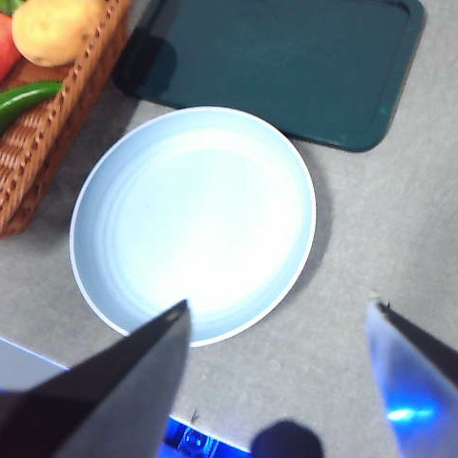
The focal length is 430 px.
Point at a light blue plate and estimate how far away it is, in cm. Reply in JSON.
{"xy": [194, 222], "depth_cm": 35.8}
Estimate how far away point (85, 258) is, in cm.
34.2
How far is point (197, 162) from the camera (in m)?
0.375
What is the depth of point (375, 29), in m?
0.388
